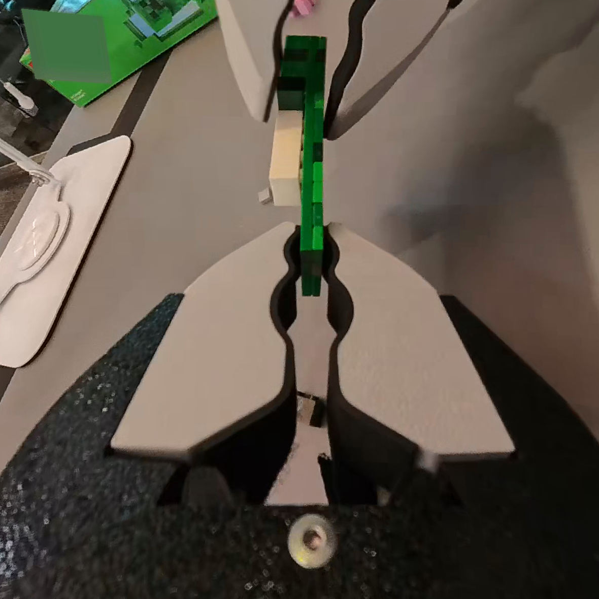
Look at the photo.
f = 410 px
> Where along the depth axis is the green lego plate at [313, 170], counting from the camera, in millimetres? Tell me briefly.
From the lens, the green lego plate at [313, 170] is about 123 millimeters away.
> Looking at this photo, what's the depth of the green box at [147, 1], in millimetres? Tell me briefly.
The green box at [147, 1] sits 371 millimeters from the camera.
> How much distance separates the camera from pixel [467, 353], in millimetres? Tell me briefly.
Pixel [467, 353] sits 82 millimeters from the camera.
